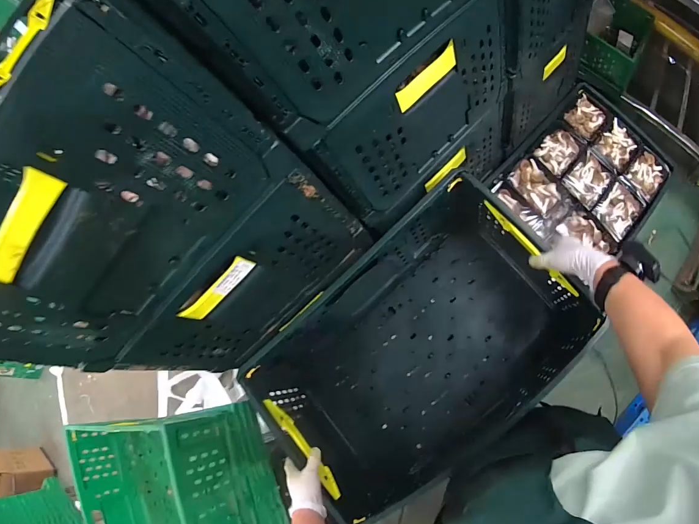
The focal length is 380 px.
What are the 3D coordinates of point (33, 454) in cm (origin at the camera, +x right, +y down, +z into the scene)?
(-244.7, 158.5, 188.8)

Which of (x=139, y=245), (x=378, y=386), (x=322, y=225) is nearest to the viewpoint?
(x=139, y=245)

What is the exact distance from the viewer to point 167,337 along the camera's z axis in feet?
1.572

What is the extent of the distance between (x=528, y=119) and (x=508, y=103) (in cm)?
17.6

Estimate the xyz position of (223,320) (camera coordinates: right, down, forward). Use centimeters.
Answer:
(-18.9, 8.9, 54.2)

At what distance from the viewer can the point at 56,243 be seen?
0.253 meters

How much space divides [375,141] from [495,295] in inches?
21.96

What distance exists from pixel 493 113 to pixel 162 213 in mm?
643

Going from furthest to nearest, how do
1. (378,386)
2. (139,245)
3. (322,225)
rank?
(378,386)
(322,225)
(139,245)

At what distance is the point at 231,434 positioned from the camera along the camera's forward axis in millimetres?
715

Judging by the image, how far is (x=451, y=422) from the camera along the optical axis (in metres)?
0.838

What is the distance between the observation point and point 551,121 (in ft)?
3.017

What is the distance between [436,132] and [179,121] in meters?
0.446

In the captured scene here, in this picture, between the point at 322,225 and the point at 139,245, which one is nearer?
the point at 139,245

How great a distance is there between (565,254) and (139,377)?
195.5cm

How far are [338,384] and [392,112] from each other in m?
0.688

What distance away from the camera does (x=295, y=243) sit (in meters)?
0.518

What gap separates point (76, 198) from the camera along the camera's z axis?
0.245m

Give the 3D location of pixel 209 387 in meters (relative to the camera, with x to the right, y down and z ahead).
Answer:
(-0.603, 0.559, 1.508)

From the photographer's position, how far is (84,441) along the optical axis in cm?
68.5

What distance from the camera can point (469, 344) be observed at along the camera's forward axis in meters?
0.867
